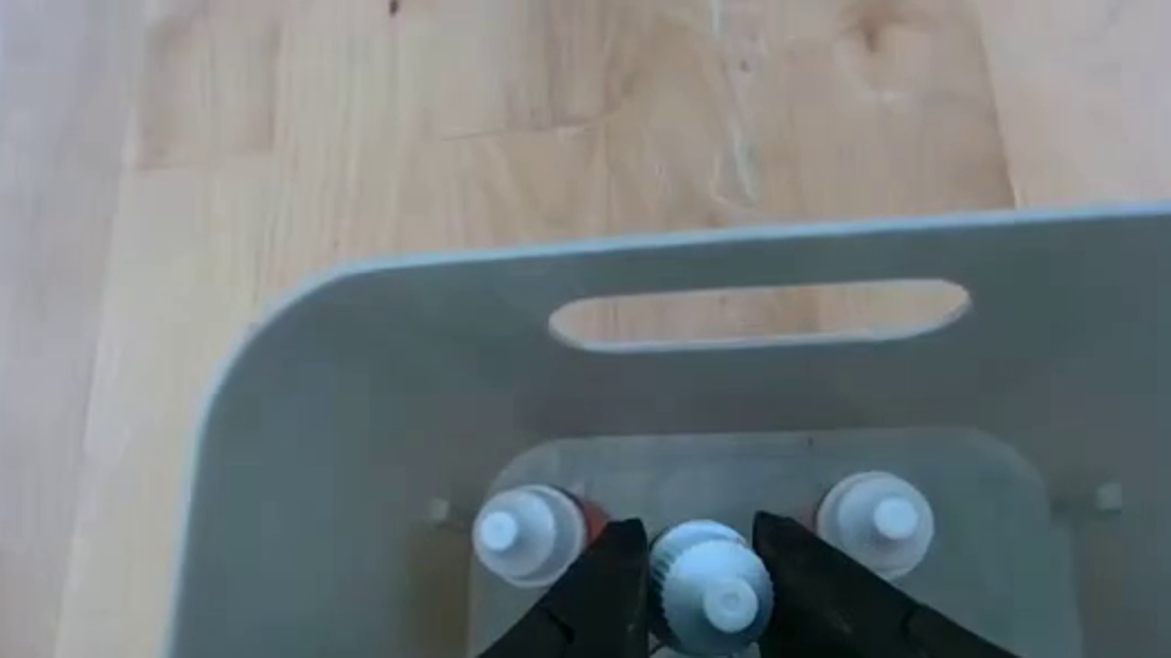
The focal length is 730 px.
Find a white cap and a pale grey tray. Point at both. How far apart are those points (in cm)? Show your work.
White cap: pixel (527, 529), depth ~ 11.9 cm
Pale grey tray: pixel (990, 578), depth ~ 14.2 cm
Difference across the image ~ 8.9 cm
Depth difference = 14.2 - 11.9 = 2.3 cm
Straight-line distance = sqrt(difference across the image**2 + depth difference**2) = sqrt(8.9**2 + 2.3**2) = 9.2 cm
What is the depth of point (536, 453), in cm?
15.7
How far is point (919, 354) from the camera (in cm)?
11.8
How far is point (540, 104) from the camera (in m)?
0.193
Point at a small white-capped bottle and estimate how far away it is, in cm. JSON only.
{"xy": [876, 513], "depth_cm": 11.7}
